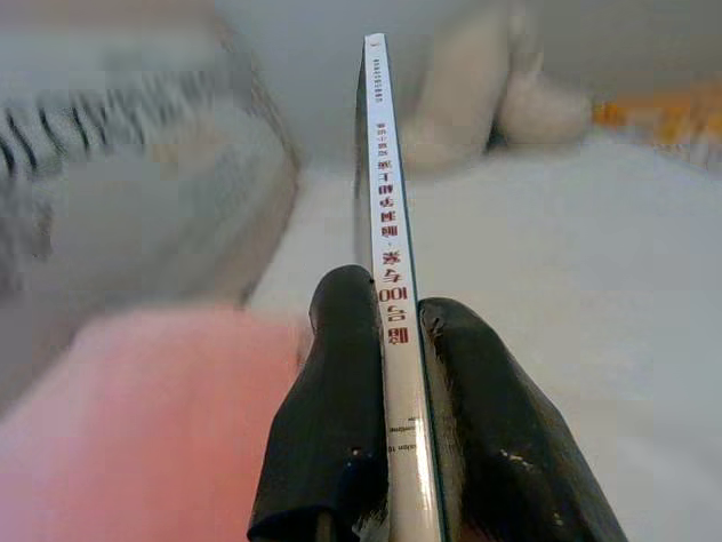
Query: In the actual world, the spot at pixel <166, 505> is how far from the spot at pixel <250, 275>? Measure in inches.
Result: 19.5 in.
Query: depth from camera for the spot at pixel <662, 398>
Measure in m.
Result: 0.393 m.
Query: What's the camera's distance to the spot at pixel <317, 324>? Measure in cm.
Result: 8.5 cm.
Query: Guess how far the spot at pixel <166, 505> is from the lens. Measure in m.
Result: 0.222 m.
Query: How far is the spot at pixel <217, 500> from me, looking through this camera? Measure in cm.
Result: 23.0 cm.
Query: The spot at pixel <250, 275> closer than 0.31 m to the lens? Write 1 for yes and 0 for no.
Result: 0
